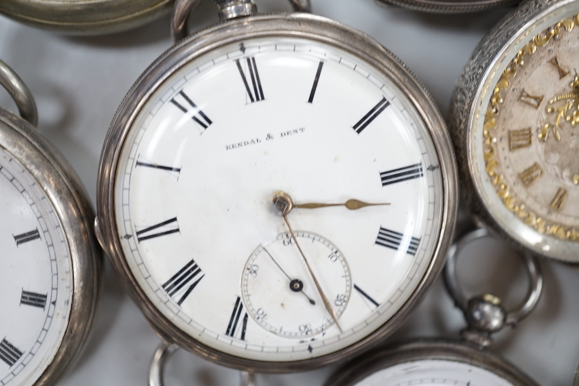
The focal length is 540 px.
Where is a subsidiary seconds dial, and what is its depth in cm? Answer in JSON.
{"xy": [294, 285], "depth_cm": 7.6}
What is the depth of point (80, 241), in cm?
7.7
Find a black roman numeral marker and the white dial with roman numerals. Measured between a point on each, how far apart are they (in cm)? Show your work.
Black roman numeral marker: pixel (402, 174), depth ≈ 7.6 cm
White dial with roman numerals: pixel (236, 180), depth ≈ 7.5 cm
Offset in the image plane ≈ 2.3 cm
Depth offset = 7.6 - 7.5 = 0.1 cm
Straight-line distance = sqrt(offset in the image plane^2 + depth offset^2) = sqrt(2.3^2 + 0.1^2) = 2.3 cm
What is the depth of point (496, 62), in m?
0.077
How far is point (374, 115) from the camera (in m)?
0.075
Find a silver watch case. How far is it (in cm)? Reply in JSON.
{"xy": [234, 36], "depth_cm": 7.2}
